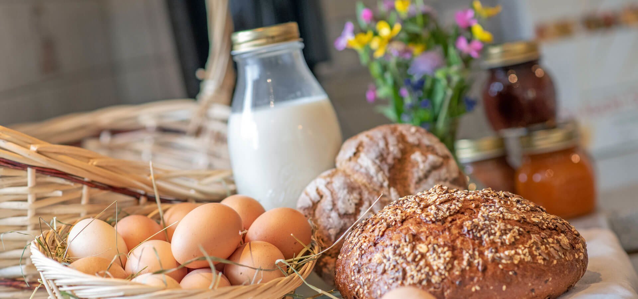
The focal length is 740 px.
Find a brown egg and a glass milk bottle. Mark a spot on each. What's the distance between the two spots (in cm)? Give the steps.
Brown egg: pixel (207, 234), depth: about 58.2 cm
Glass milk bottle: pixel (278, 118), depth: about 71.9 cm
Gap across the image: about 10.8 cm
Depth gap = 71.9 - 58.2 = 13.7 cm
Total distance = sqrt(gap across the image^2 + depth gap^2) = sqrt(10.8^2 + 13.7^2) = 17.4 cm
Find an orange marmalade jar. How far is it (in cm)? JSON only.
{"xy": [556, 172], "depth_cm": 91.5}
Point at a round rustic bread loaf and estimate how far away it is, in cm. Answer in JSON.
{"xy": [372, 178], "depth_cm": 70.6}
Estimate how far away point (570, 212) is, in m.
0.93
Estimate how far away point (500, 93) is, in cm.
95.7
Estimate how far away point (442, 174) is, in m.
0.72
